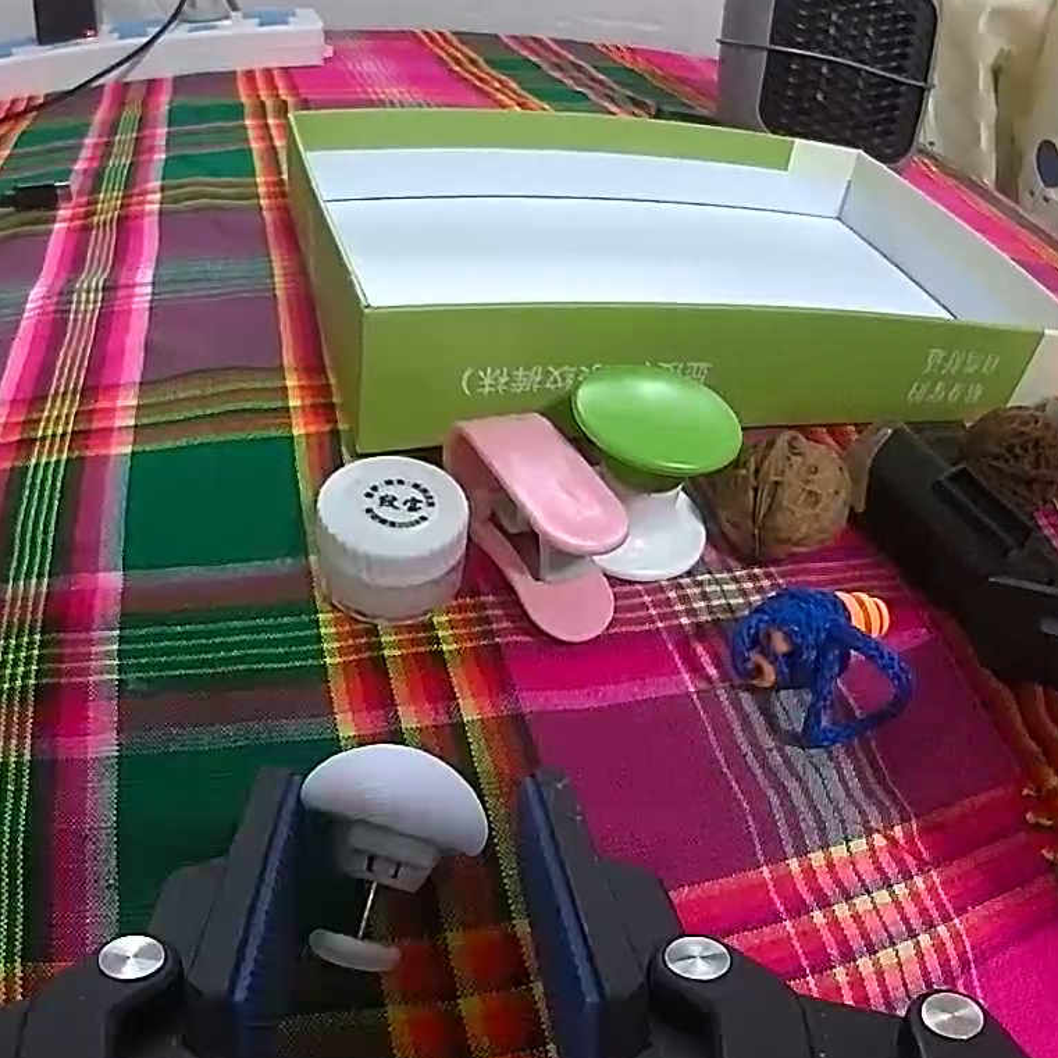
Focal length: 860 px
A bar sliding in from the left side of the image would reach which one last, the green round lid or the white round gadget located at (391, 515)? the green round lid
Poking the white round gadget so it drifts toward the green round lid: right or left side, as the camera sees it? left
